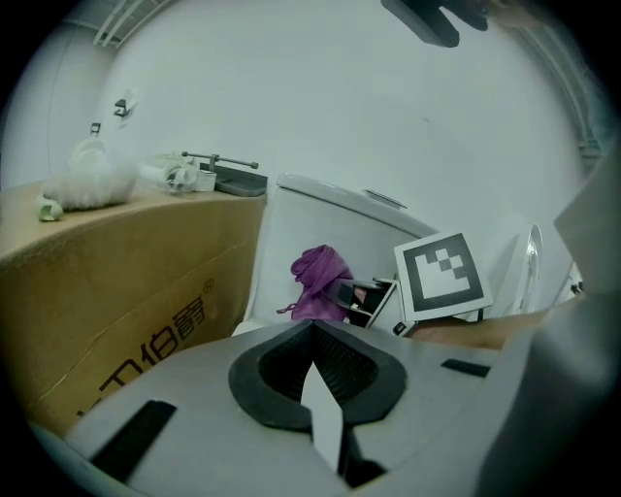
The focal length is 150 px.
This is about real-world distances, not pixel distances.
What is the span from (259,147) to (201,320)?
50.6 centimetres

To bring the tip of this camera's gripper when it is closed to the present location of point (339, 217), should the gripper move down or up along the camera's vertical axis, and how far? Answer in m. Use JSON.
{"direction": "up", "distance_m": 0.098}

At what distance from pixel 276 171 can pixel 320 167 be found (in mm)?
136

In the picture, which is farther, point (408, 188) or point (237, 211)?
point (408, 188)

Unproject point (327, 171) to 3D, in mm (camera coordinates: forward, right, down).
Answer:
(394, 49, -219)

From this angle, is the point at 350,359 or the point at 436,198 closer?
the point at 350,359

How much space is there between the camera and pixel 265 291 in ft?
0.942

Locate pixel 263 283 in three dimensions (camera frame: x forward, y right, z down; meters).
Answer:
(0.282, -0.095, 0.074)

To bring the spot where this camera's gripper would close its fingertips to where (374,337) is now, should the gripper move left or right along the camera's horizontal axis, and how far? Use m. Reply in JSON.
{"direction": "right", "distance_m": 0.032}

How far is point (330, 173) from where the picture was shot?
0.394 metres

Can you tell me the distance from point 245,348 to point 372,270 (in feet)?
0.729

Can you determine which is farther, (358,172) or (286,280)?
(358,172)

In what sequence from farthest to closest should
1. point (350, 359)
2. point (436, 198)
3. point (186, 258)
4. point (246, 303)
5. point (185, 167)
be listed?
point (246, 303)
point (436, 198)
point (185, 167)
point (186, 258)
point (350, 359)

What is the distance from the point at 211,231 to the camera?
24.4cm

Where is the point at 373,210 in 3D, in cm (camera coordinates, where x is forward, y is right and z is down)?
(20.6, 9.4, -5.5)

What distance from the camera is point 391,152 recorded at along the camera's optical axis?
1.145 ft

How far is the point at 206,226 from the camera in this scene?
0.227 metres

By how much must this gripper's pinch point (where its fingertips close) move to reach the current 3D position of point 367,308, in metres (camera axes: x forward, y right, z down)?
(0.029, 0.051, 0.010)

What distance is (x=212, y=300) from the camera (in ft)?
1.000

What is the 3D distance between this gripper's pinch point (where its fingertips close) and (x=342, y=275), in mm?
92

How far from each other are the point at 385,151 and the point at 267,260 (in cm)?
43.0

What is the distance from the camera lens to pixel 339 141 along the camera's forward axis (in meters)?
0.361

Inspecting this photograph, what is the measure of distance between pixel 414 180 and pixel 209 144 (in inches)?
27.57

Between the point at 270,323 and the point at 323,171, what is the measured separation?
0.428 m

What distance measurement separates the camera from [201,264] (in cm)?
24.3

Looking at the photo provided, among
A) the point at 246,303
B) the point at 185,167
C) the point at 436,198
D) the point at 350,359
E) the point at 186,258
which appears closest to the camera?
the point at 350,359

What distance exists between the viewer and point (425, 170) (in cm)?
34.7
